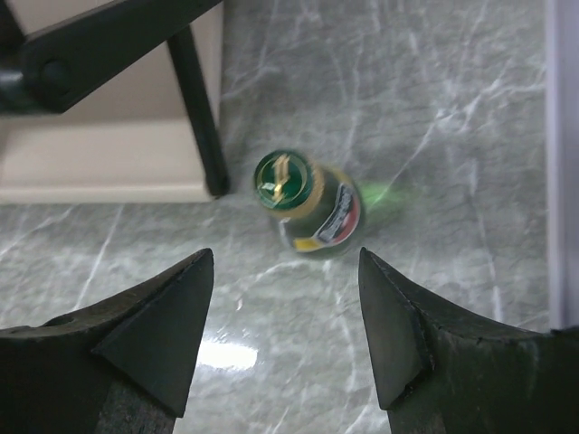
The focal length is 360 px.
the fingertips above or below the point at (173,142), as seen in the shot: below
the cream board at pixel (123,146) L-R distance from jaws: 162 mm to the left
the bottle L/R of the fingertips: right
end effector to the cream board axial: 186 mm
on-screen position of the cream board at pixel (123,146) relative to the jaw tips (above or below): above
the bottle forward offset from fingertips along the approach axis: 16 mm
